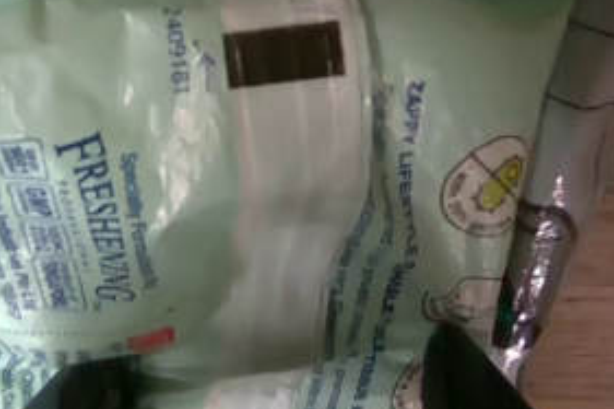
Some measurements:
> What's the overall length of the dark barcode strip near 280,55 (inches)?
0.4
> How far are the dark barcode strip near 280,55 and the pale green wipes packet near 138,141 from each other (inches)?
0.6
